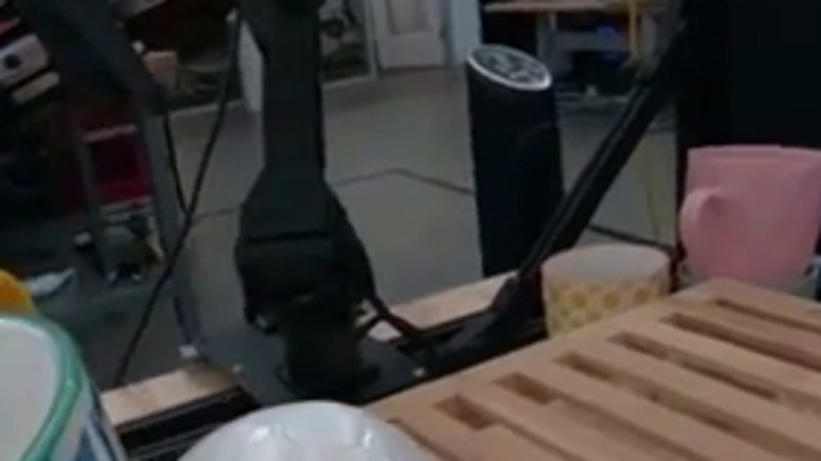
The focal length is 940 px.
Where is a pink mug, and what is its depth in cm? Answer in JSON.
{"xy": [752, 210], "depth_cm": 59.1}
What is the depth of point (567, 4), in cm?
378.7
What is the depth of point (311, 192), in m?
0.661
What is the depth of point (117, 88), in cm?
36.2
